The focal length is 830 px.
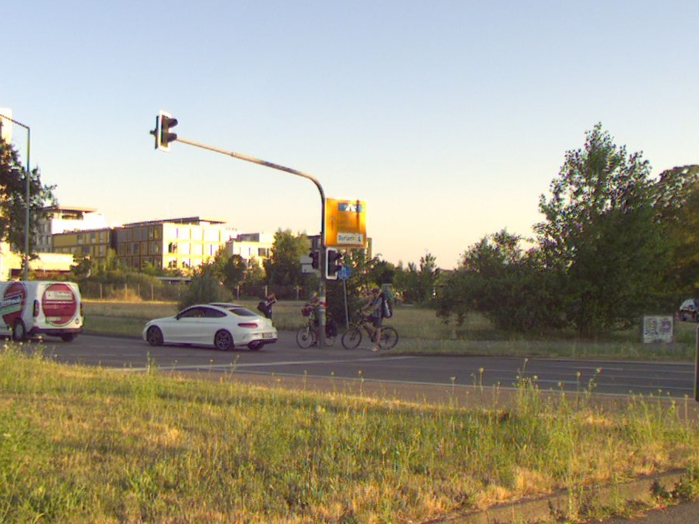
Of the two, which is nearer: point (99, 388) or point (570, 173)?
point (99, 388)

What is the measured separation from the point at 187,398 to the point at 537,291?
83.6 ft

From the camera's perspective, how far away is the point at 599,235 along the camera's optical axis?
33.7m

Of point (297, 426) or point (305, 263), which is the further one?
point (305, 263)

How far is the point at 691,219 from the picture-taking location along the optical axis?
277 ft

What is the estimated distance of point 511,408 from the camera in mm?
9038

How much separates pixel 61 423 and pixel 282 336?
74.0 ft

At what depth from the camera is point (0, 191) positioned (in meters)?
42.2

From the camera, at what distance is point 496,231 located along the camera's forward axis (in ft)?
109

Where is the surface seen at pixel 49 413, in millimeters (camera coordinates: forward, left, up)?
(8221, 3123, -1520)

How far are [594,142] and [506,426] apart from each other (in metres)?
26.3

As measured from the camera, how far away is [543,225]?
32517 mm

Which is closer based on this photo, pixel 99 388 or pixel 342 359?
pixel 99 388

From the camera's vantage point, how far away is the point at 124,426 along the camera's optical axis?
7.59m

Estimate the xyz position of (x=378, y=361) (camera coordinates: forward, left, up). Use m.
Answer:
(20.05, -0.66, -2.31)

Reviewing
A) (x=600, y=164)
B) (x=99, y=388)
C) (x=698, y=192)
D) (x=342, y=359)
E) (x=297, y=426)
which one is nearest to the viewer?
(x=297, y=426)

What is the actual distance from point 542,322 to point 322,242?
11.1 metres

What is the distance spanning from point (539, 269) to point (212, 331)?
509 inches

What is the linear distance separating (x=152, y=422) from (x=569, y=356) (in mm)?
17039

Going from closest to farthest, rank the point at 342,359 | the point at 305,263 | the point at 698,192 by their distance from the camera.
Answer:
the point at 342,359
the point at 305,263
the point at 698,192

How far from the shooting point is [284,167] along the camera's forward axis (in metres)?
25.2

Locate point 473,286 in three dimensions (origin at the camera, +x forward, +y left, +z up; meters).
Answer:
(32.01, -4.53, -0.93)

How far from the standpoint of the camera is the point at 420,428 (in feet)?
25.4
